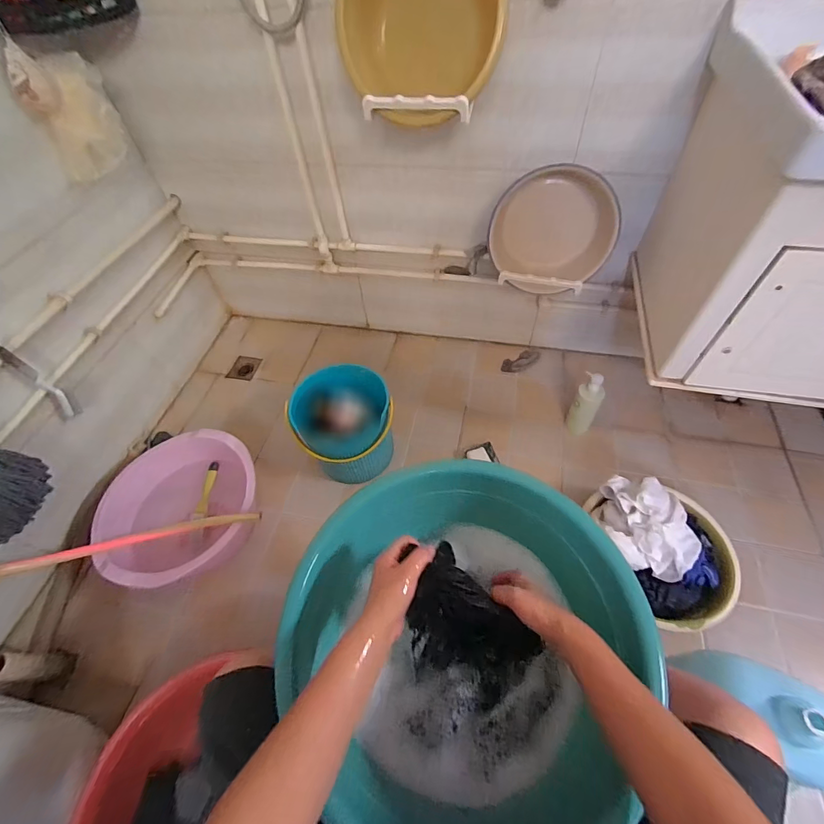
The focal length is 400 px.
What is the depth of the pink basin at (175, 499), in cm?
102.6
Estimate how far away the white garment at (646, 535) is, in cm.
85.8
